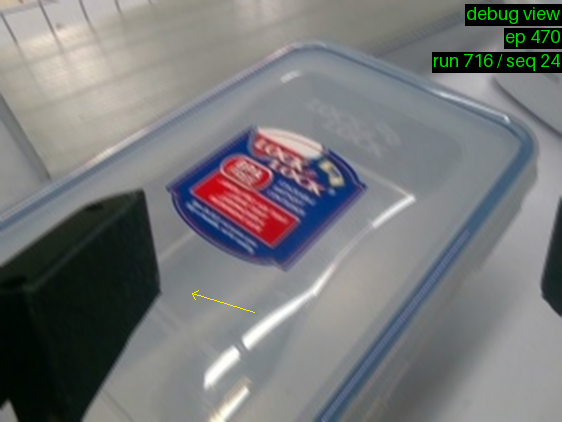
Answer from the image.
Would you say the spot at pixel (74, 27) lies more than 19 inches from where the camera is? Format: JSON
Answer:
{"result": false}
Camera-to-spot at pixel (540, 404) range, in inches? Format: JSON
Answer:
{"result_in": 6.2}
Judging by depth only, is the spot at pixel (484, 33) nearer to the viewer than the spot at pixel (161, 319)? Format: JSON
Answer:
{"result": false}
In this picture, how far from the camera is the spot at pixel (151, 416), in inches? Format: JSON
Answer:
{"result_in": 6.5}
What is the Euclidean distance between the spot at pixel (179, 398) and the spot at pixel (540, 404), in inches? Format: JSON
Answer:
{"result_in": 5.4}
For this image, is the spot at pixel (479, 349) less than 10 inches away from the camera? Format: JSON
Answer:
{"result": true}
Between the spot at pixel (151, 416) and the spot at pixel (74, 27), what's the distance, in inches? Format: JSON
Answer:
{"result_in": 11.5}
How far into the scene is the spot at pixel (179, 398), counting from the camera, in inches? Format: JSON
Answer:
{"result_in": 6.6}
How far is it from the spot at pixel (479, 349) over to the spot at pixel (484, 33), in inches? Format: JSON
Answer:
{"result_in": 10.9}
